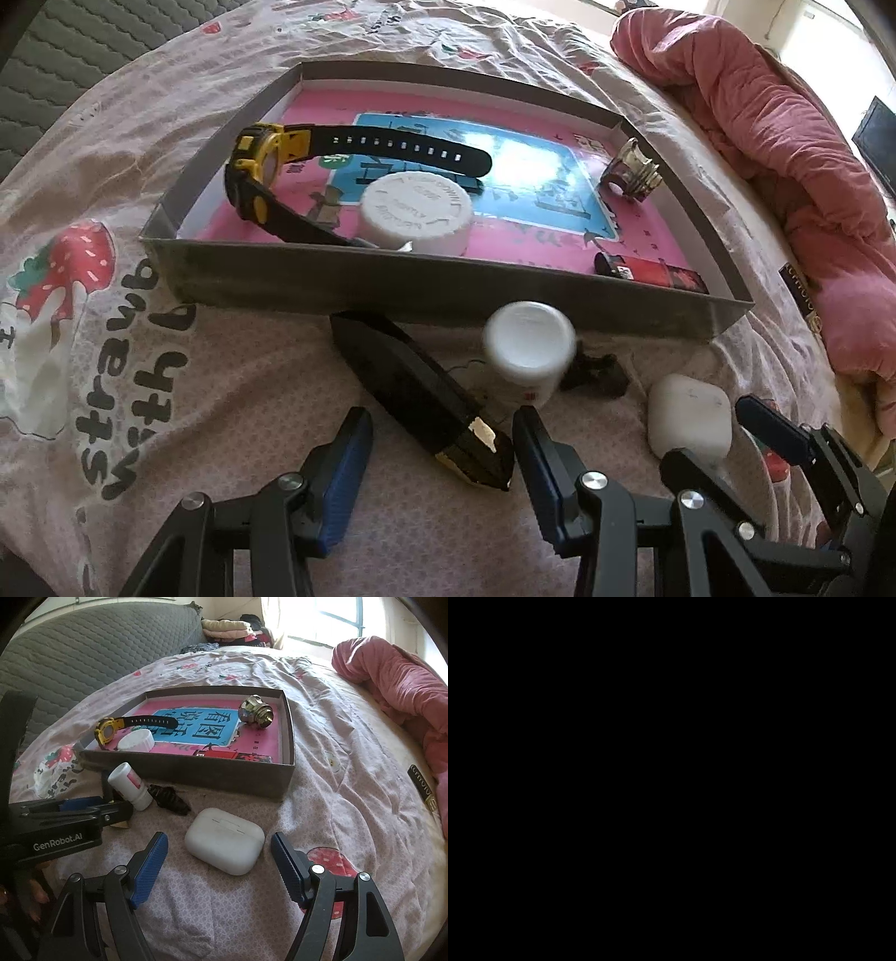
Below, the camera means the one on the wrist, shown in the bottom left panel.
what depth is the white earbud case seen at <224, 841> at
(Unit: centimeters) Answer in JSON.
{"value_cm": 12.1}
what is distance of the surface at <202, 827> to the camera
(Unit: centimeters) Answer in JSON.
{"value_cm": 12.9}
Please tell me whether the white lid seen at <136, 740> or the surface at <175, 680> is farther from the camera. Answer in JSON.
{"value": "surface at <175, 680>"}
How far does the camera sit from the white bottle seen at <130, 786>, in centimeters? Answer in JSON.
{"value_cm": 13.7}
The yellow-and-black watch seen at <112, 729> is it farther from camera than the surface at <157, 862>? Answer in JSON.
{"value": true}
